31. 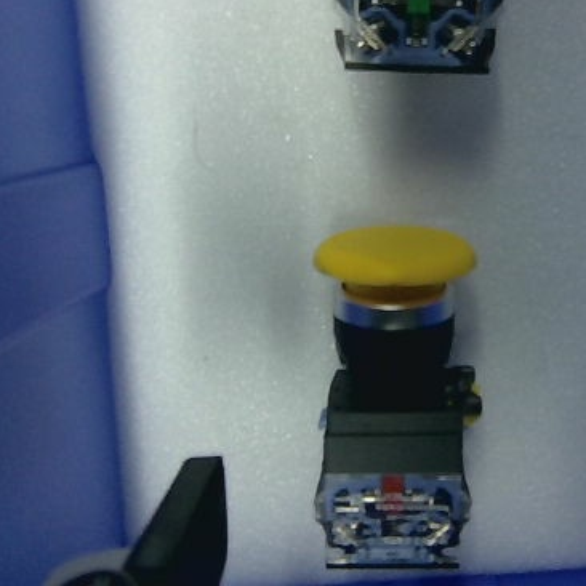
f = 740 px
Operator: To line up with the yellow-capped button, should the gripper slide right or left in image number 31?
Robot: Left.
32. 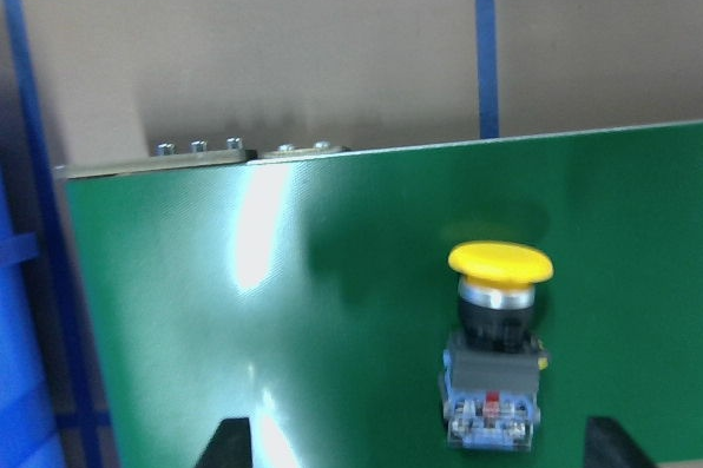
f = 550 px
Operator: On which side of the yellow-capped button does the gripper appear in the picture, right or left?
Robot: Left.
